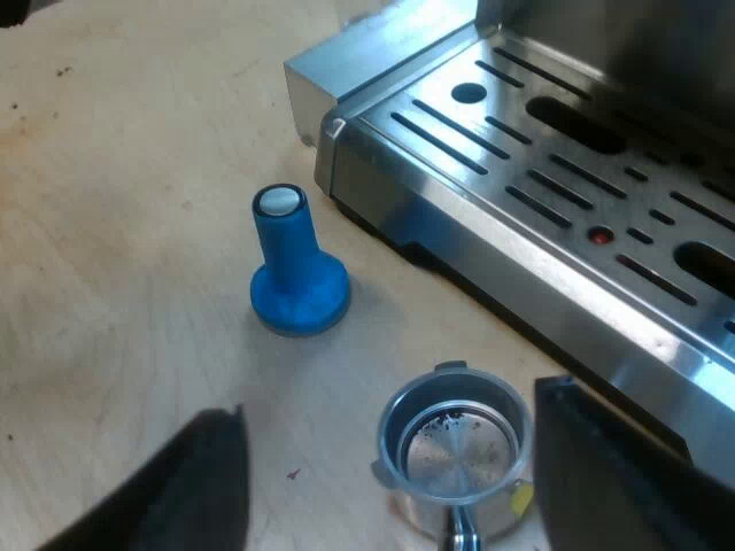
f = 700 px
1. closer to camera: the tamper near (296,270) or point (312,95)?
the tamper near (296,270)
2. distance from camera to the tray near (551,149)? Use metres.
0.341 m
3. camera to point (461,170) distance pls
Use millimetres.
336 mm
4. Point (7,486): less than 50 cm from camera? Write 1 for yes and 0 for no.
1
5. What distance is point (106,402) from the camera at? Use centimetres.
33.5 cm
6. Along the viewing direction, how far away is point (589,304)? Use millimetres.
286 mm
